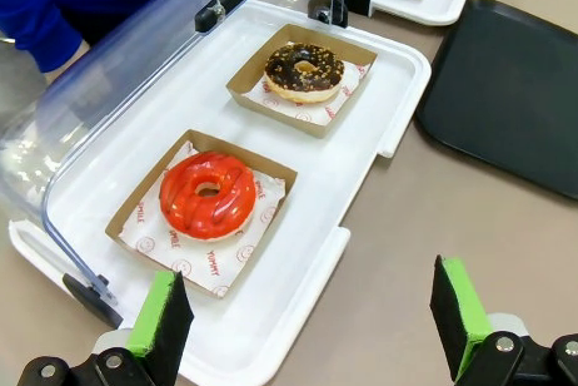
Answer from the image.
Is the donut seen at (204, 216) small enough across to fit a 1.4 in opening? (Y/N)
N

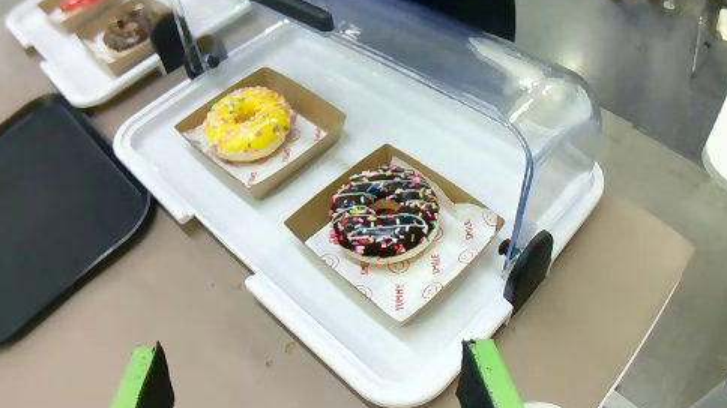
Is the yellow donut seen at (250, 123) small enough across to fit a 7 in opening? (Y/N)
Y

